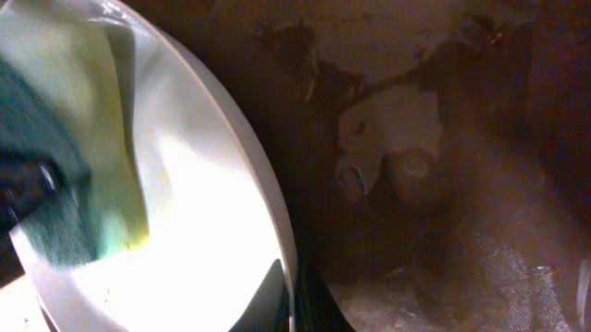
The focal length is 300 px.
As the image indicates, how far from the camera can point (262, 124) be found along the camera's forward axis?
0.098 metres

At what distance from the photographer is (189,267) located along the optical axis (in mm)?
121

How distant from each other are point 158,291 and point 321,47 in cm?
12.7

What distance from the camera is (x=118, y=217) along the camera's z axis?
0.131m

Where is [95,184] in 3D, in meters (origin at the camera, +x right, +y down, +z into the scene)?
(-0.086, 0.009, 0.129)

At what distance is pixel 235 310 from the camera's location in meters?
0.114

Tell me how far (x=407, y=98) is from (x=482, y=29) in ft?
0.067

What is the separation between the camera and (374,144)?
82mm

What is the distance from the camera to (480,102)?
67mm

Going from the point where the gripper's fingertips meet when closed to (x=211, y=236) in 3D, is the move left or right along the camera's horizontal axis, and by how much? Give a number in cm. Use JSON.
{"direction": "left", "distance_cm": 3.0}

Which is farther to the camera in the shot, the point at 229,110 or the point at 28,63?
the point at 28,63

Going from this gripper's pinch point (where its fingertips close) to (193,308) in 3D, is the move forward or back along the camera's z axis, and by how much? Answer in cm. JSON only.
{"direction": "forward", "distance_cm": 3.2}

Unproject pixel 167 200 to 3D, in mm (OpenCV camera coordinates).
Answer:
(-49, 14, 117)

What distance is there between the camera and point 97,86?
0.380 feet

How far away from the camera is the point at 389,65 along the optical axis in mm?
75

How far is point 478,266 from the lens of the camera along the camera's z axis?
76 millimetres

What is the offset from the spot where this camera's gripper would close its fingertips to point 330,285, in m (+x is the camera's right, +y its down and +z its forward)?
(0.013, 0.005, 0.005)

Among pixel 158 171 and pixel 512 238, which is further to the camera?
pixel 158 171

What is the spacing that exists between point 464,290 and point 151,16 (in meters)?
0.134

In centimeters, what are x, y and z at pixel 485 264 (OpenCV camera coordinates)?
(4.8, 2.5, 7.5)

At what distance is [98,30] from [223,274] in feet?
0.331

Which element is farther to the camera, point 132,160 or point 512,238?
point 132,160

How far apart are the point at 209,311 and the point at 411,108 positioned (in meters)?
0.108

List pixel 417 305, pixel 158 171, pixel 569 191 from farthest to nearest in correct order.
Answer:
pixel 158 171, pixel 417 305, pixel 569 191

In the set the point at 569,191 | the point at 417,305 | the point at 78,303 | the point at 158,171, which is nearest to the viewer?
the point at 569,191

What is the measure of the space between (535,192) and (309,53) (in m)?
0.065

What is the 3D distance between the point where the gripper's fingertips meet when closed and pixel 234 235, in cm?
2.5
